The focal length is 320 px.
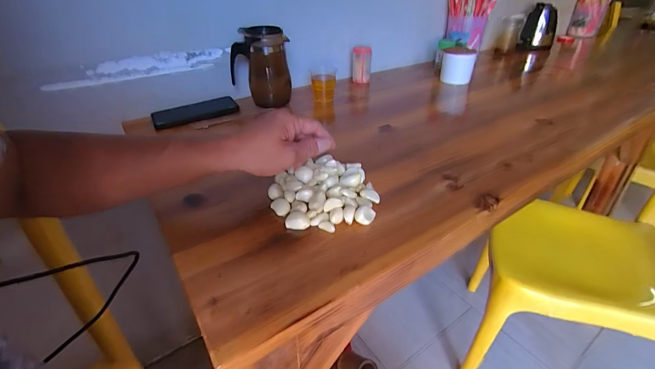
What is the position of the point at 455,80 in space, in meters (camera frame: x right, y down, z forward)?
(0.361, -0.292, 0.910)

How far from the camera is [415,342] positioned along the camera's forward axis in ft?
3.498

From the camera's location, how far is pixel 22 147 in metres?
0.330

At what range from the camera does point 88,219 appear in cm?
72.4

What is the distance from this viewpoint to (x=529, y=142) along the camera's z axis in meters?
0.589

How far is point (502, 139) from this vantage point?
0.601 meters

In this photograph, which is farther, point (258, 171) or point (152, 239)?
point (152, 239)

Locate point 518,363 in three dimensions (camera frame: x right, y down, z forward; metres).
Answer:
(0.591, 0.556, 1.001)

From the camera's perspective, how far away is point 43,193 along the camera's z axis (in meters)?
0.350

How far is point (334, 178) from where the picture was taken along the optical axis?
16.98 inches

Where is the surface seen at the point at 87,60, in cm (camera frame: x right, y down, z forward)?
(-44.1, -22.8, 59.2)

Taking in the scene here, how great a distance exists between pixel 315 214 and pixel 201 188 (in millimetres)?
184

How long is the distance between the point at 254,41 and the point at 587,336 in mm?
1380

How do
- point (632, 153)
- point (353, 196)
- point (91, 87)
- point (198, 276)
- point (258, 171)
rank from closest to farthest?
1. point (198, 276)
2. point (258, 171)
3. point (353, 196)
4. point (91, 87)
5. point (632, 153)

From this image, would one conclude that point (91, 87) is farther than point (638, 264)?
No

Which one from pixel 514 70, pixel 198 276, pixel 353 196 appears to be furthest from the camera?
pixel 514 70

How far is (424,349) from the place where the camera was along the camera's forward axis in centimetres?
105.2

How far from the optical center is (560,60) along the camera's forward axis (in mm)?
1660

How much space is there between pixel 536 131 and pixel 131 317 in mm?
1121

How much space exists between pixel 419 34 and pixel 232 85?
0.674 meters

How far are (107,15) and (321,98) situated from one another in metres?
0.440

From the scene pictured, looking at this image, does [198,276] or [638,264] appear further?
[638,264]

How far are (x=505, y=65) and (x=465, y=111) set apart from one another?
22.98 inches
